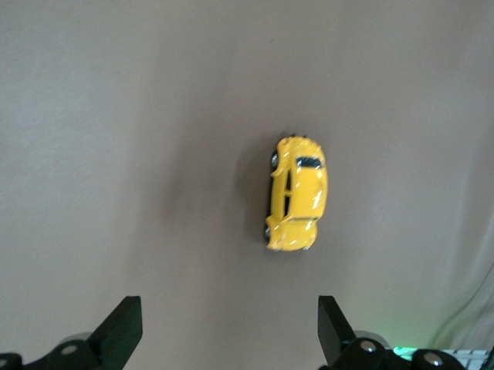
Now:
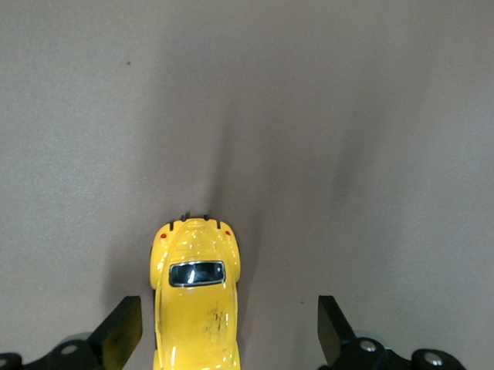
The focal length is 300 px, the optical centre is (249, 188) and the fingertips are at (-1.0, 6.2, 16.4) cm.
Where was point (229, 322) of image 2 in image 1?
[324, 190]
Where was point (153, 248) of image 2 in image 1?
[279, 149]
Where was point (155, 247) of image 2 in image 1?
[280, 148]
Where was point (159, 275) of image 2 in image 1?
[285, 162]
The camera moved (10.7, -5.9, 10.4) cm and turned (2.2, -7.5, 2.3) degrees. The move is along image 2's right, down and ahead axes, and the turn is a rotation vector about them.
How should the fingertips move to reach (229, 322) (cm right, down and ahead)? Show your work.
Match in image 1: (324, 190)
Lens distortion: small
Without the rotation = (324, 190) rotated by (-2.2, 7.5, -2.3) degrees = (368, 198)
Shift in x = 368 − 229 = 139 px
Pixels from centre = 368 − 249 = 119 px
Depth = (focal length × move right − pixels from centre × move ahead) ÷ shift = (300 × 10.7 − 119 × 10.4) ÷ 139 = (3210 − 1237.6) ÷ 139 = 1972.4 ÷ 139 = 14.2 cm
Right of the camera = (x − centre x) × depth ÷ focal length = (229 − 249) × 14.2 ÷ 300 = -0.9 cm
Down from the camera = (y − centre y) × depth ÷ focal length = (322 − 188) × 14.2 ÷ 300 = 6.3 cm
Offset = (right, down, depth) − fingertips = (-0.9, 6.3, 14.2) − (-1.0, 6.2, 16.4) = (0.1, 0.1, -2.2) cm
Between the fingers? yes
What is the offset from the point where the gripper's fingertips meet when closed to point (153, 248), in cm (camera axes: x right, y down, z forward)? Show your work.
Match in image 1: (279, 149)
Lens distortion: small
Without the rotation = (279, 149) rotated by (-2.2, 7.5, -2.3) degrees = (318, 158)
Shift in x = 318 − 153 = 165 px
Pixels from centre = 318 − 249 = 69 px
Depth = (focal length × move right − pixels from centre × move ahead) ÷ shift = (300 × 10.7 − 69 × 10.4) ÷ 165 = (3210 − 717.6) ÷ 165 = 2492.4 ÷ 165 = 15.1 cm
Right of the camera = (x − centre x) × depth ÷ focal length = (153 − 249) × 15.1 ÷ 300 = -4.8 cm
Down from the camera = (y − centre y) × depth ÷ focal length = (248 − 188) × 15.1 ÷ 300 = 3.0 cm
Offset = (right, down, depth) − fingertips = (-4.8, 3.0, 15.1) − (-1.0, 6.2, 16.4) = (-3.8, -3.2, -1.3) cm
Between the fingers? no
